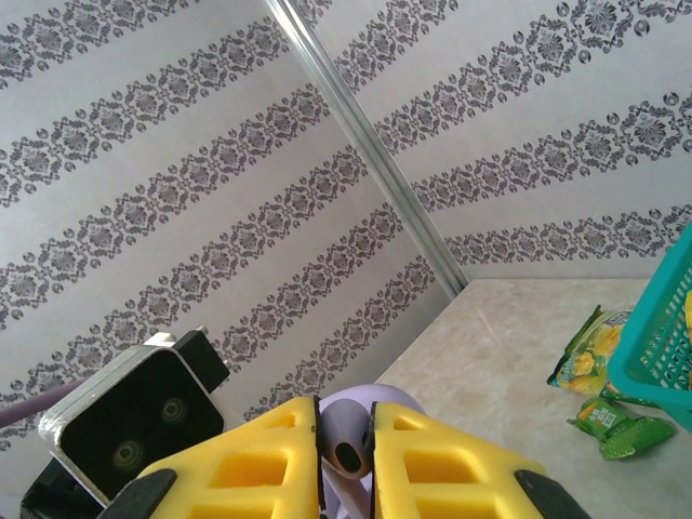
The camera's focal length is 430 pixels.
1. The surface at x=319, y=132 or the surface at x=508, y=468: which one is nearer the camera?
the surface at x=508, y=468
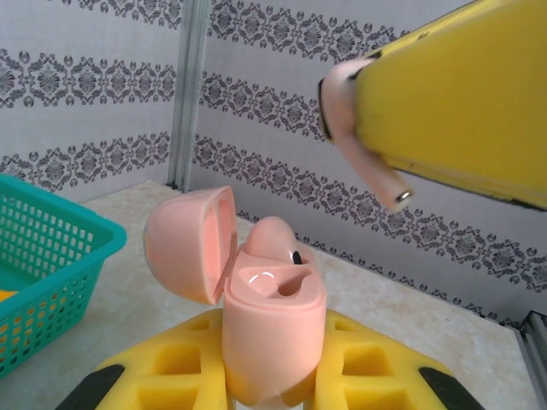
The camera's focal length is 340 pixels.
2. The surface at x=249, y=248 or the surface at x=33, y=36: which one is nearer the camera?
the surface at x=249, y=248
